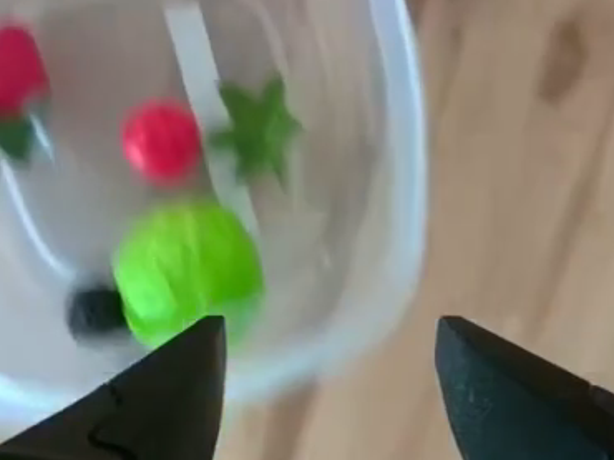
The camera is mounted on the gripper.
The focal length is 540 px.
Toward the red berry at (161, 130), the dark blackberry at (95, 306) must move in the image in this vertical direction: up.
the way the red berry has to move sideways to be horizontally centred in the shot: right.
To bring the dark blackberry to the horizontal middle of the image, push it to the right.
